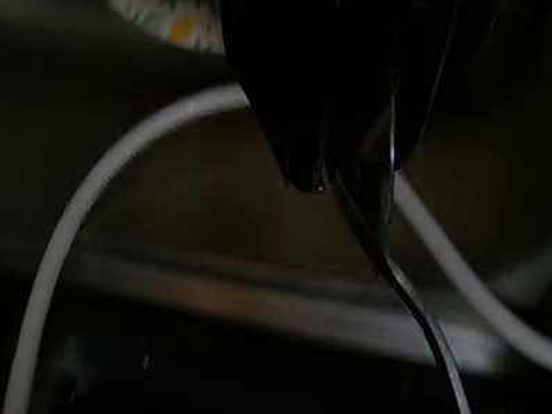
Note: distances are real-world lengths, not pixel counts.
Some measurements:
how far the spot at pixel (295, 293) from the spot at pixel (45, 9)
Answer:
261 mm
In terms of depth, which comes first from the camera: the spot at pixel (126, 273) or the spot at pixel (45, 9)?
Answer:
The spot at pixel (126, 273)
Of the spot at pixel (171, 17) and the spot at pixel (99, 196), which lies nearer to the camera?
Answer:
The spot at pixel (99, 196)
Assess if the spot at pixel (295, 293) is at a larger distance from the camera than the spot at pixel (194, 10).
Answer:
No
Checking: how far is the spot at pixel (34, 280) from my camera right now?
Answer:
291 mm
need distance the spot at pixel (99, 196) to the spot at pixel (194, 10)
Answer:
133 mm
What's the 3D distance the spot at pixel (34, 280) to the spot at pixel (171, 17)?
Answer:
183 mm
